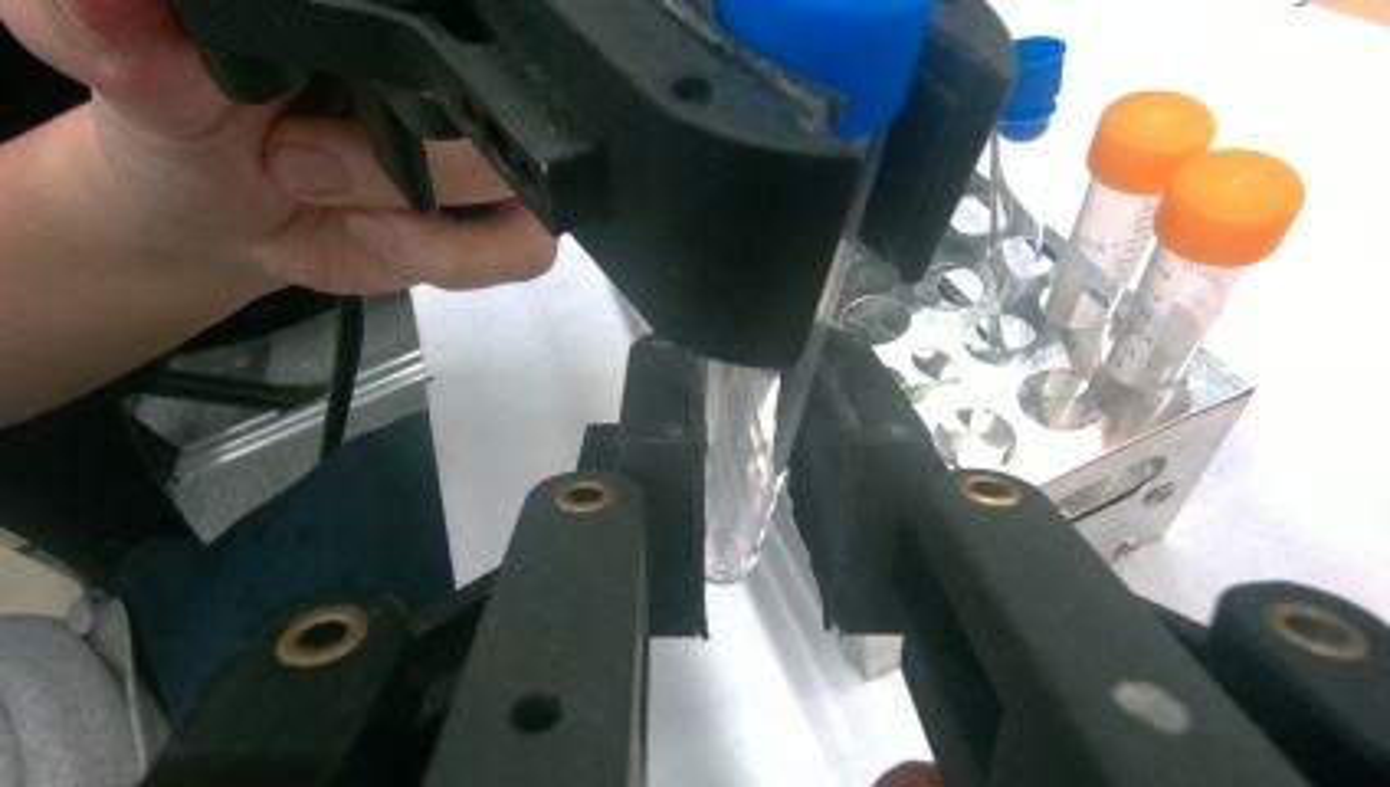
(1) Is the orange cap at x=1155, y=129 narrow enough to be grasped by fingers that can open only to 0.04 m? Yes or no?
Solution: Yes.
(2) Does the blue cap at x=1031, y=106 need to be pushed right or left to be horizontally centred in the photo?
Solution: Left.
